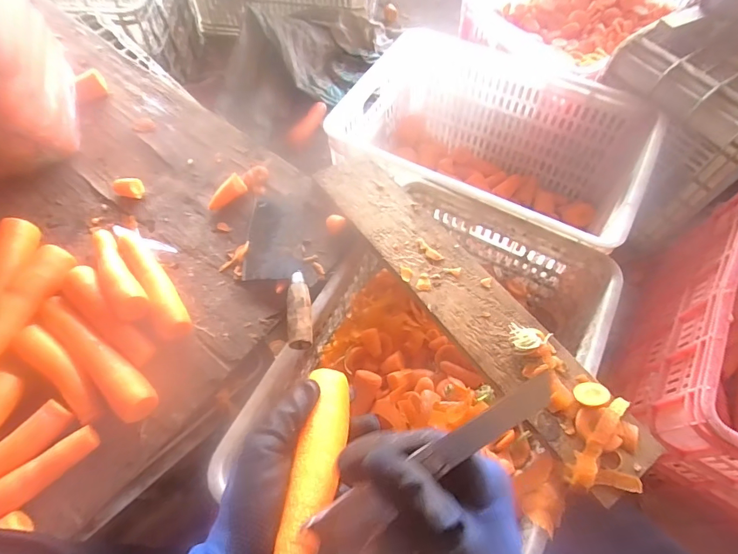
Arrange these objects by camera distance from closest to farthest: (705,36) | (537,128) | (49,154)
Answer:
(49,154), (705,36), (537,128)

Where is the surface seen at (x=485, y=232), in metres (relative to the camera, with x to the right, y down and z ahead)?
(0.200, -0.075, 0.742)

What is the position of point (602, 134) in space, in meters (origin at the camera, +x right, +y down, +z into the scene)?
(0.447, -0.274, 0.828)

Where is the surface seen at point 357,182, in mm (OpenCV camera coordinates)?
(-17, -142, 653)

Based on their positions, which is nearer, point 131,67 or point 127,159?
point 127,159

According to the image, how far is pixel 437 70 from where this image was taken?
0.910 meters

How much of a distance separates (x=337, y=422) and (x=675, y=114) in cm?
76.3

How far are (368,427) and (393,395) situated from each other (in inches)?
11.04

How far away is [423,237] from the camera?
1.989ft

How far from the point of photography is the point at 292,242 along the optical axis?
0.606m

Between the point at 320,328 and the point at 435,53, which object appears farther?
the point at 435,53

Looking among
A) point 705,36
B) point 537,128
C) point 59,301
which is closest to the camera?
point 59,301

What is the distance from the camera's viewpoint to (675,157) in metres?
0.756

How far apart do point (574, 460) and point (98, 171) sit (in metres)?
0.753

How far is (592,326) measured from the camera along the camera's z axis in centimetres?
58.5

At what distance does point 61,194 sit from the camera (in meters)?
0.640

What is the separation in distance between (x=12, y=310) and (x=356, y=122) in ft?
2.006

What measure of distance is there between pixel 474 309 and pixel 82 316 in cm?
47.7

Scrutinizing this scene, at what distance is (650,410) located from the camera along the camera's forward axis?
0.614 meters

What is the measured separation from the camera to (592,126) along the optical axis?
2.726 feet

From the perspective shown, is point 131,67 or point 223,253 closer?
point 223,253

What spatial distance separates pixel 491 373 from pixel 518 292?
261 mm

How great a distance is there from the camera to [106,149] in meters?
0.680
